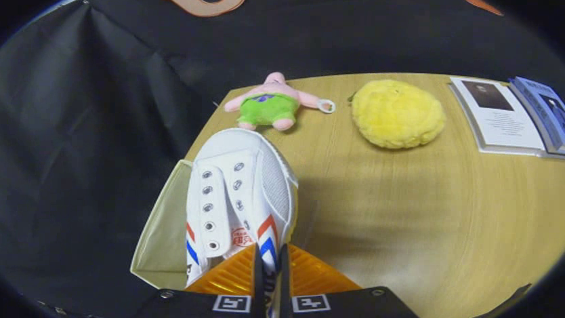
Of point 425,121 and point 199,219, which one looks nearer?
point 199,219

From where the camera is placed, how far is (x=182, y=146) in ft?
2.92

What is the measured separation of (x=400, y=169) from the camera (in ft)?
1.10

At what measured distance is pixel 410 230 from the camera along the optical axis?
275 millimetres

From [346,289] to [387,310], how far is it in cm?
2.7

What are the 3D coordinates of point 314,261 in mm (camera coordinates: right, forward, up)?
(18, 110, -65)

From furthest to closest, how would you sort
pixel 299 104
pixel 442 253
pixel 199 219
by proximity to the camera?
pixel 299 104, pixel 442 253, pixel 199 219

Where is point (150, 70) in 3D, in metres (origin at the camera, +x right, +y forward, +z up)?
(-0.497, 0.679, 0.401)

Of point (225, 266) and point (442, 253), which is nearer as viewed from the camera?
point (225, 266)

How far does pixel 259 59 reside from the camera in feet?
2.09

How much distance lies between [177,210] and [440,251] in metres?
0.42

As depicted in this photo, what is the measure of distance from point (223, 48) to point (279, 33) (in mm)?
206

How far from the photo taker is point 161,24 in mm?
530

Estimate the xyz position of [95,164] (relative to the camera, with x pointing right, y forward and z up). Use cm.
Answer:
(-62.9, 55.1, -0.9)

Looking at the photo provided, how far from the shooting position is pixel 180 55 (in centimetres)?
67.2

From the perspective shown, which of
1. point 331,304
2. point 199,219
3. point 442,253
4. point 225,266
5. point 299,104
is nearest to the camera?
point 331,304

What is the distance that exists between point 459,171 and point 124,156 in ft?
3.12

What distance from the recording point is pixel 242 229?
13.5 cm

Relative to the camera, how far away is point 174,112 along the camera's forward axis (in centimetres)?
81.3

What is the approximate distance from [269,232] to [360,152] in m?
0.31

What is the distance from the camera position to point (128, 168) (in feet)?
2.23

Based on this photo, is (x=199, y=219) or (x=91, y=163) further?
(x=91, y=163)

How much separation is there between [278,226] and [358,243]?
0.22m
